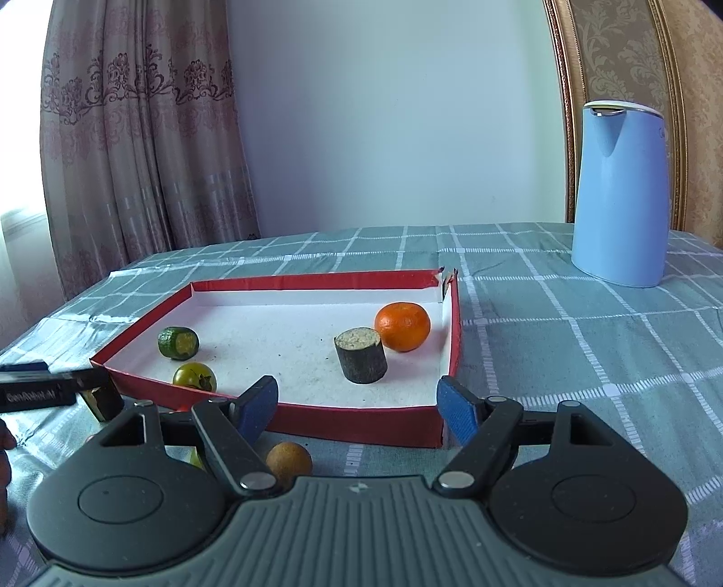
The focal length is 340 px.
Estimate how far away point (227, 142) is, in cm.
124.4
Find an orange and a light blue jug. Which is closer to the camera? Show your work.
Orange: at (402, 324), depth ~ 26.0 cm
Light blue jug: at (623, 188), depth ~ 29.3 cm
Compare the depths: 26.0 < 29.3
Closer to the camera: orange
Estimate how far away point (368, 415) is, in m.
0.173
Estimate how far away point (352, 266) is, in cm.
47.3
